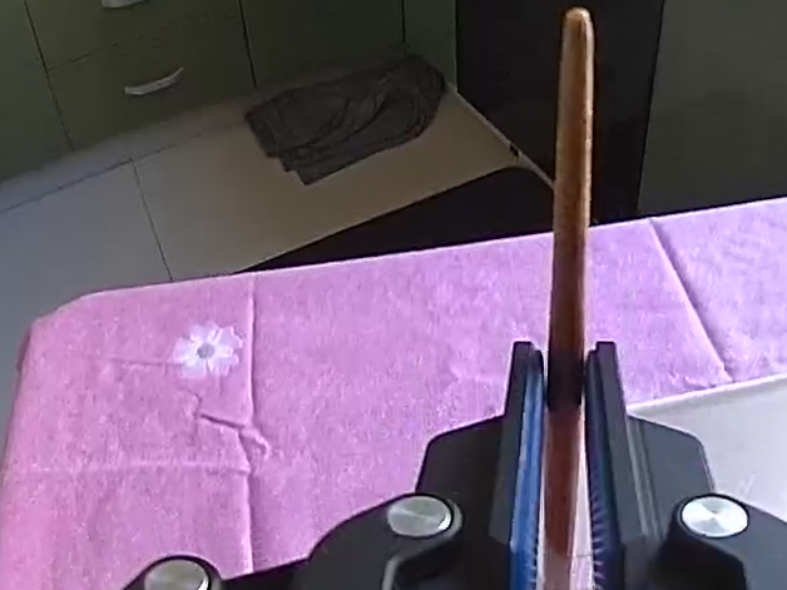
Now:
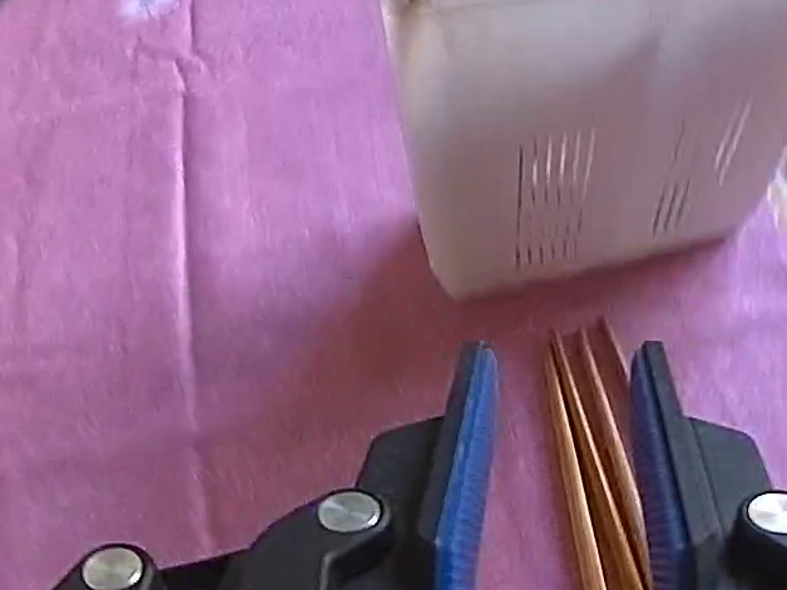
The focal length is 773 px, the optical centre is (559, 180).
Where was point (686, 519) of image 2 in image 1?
on the gripper
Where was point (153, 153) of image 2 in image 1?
[219, 535]
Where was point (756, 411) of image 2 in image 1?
out of view
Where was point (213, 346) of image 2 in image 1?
out of view
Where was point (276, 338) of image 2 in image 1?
out of view
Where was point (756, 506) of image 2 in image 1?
on the gripper
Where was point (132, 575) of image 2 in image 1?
on the gripper
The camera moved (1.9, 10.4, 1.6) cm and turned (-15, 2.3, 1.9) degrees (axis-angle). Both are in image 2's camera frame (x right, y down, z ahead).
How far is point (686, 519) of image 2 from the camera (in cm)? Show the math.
In image 1: it moves with the camera, so can't triangulate
Depth by eye ~ 8.2 cm
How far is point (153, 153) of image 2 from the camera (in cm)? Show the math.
In image 1: (219, 535)
Lens distortion: too large to triangulate
Depth by eye ~ 33.3 cm
